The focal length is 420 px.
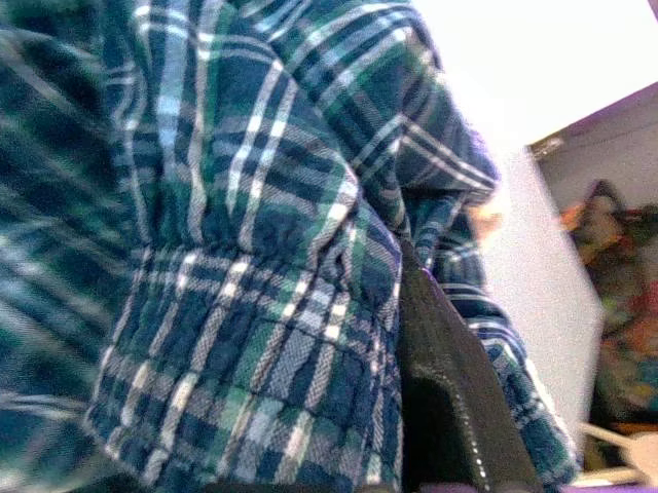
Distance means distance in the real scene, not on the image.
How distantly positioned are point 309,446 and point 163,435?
0.023 meters

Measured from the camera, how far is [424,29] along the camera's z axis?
0.284ft

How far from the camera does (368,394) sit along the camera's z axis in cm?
6.2

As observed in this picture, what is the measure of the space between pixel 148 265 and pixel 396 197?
0.051 m

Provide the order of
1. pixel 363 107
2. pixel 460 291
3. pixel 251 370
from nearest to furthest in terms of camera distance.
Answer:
pixel 251 370
pixel 363 107
pixel 460 291

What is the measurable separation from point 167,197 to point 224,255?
0.018 metres

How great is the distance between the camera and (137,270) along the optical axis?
7.9 centimetres

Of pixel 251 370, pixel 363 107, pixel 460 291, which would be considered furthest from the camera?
pixel 460 291

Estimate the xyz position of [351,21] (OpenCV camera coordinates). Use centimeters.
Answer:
(0.5, -4.6, 8.6)

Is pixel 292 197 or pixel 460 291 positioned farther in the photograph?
pixel 460 291

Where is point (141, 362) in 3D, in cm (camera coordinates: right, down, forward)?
(-3.1, 2.0, 6.9)

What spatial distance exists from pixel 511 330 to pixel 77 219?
0.348 feet

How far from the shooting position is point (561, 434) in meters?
0.088

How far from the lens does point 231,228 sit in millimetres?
71

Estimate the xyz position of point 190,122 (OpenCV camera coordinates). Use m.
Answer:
(-0.025, -0.022, 0.076)

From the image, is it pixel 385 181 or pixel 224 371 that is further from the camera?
pixel 385 181

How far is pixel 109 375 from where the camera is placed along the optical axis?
0.072 meters

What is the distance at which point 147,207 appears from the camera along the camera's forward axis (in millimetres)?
79

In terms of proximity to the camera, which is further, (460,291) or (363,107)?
(460,291)

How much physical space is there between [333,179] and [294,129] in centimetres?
1.1

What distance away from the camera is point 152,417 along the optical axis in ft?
0.212

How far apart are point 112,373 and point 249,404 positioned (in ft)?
0.094

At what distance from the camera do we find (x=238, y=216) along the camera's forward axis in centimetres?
6.9
